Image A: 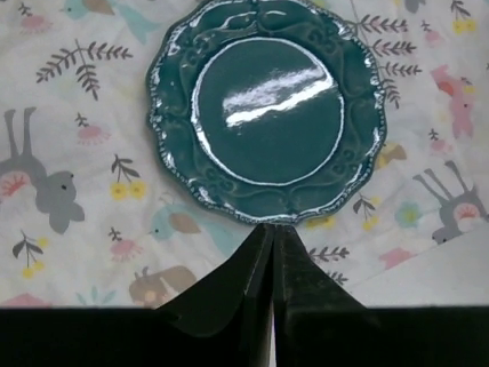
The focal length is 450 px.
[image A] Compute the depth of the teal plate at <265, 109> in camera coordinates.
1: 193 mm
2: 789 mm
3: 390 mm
3: 390 mm

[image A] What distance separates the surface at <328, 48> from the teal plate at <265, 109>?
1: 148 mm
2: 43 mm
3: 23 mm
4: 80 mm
4: 80 mm

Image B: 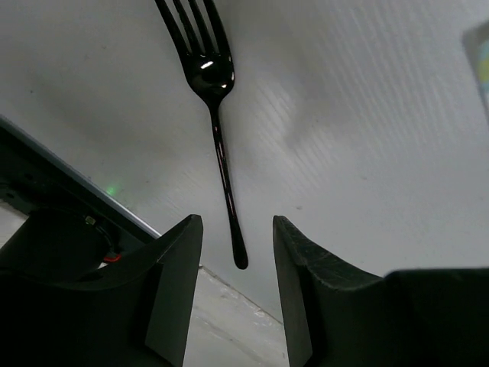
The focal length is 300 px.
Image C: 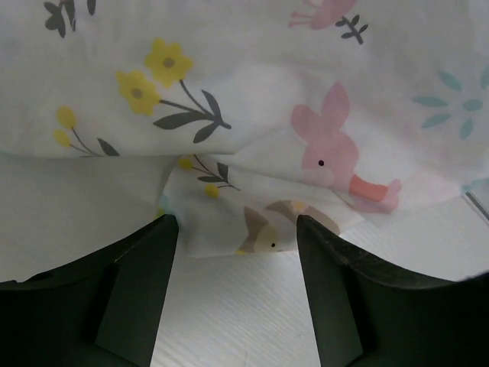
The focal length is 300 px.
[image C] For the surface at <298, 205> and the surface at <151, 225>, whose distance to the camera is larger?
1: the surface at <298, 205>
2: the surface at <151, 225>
1: the surface at <298, 205>

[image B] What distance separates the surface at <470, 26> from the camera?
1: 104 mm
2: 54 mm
1: 104 mm

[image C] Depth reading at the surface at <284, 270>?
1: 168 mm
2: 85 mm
1: 168 mm

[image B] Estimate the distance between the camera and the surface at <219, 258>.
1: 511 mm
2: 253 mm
2: 253 mm

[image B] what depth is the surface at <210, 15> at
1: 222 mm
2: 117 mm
2: 117 mm

